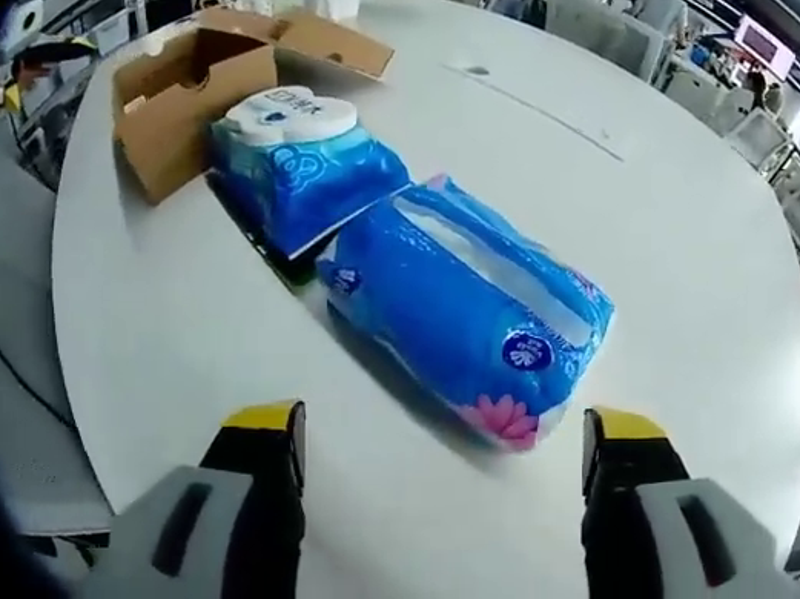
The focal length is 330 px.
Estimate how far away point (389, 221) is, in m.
0.147
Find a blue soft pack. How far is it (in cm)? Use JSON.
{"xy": [496, 326], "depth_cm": 12.4}
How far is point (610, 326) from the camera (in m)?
0.200
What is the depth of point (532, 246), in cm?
15.1
